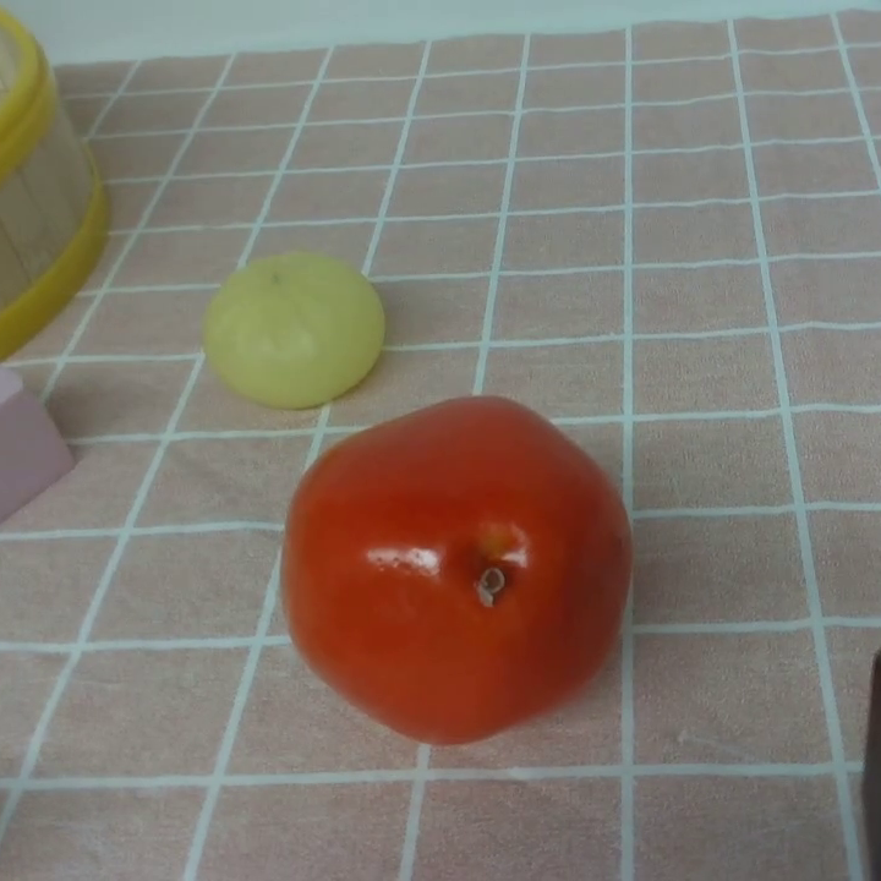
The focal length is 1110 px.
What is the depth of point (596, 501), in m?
0.243
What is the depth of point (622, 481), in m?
0.326
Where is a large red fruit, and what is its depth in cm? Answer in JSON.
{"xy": [458, 554], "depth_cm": 21.8}
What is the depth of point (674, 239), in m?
0.411
